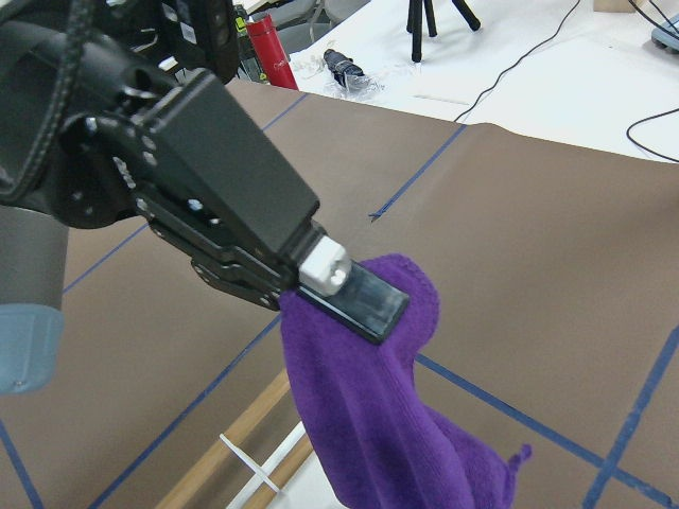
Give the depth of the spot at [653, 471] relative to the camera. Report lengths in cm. 41.1 centimetres
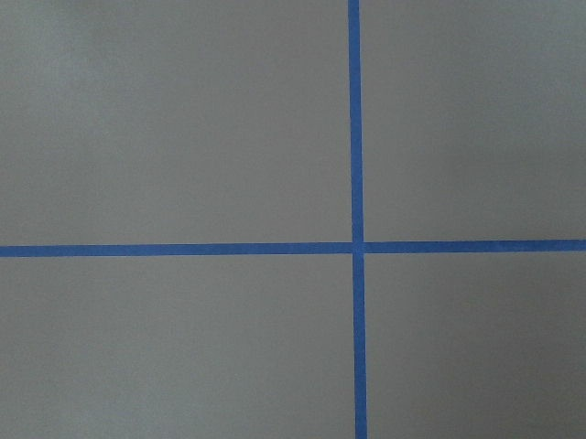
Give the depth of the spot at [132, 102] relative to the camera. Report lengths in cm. 38.3 centimetres
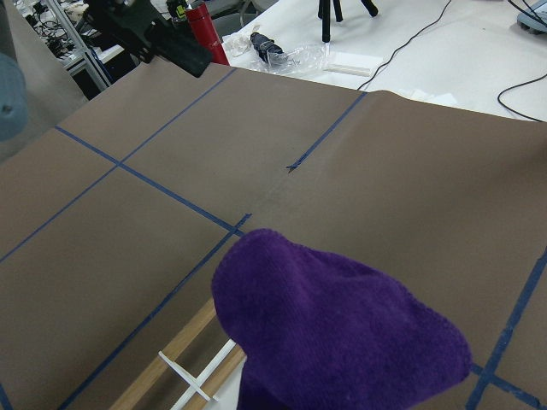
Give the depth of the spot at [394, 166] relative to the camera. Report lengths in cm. 64.4 centimetres
